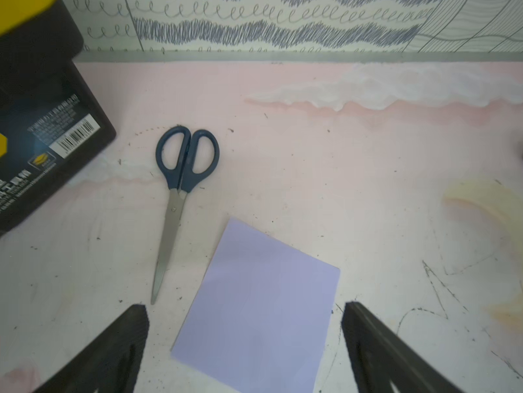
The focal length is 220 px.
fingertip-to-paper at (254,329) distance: 4.6 inches
